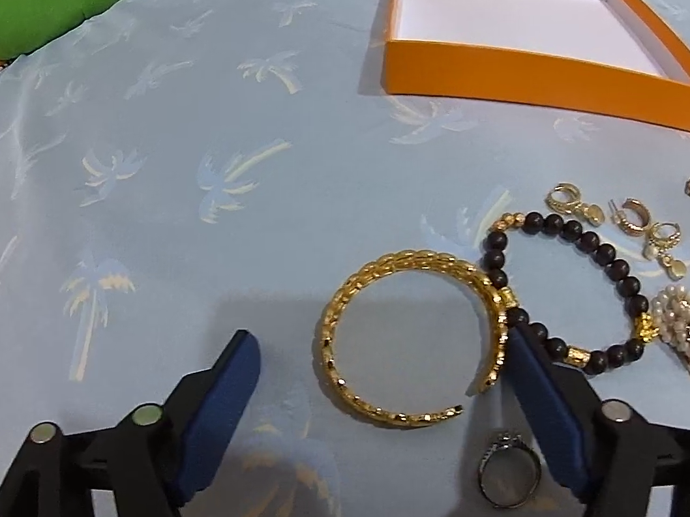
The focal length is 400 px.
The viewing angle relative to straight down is 32°.
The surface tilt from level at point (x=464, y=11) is 2°.
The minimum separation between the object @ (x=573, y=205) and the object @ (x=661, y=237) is 2.1 cm.
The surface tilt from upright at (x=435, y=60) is 0°.
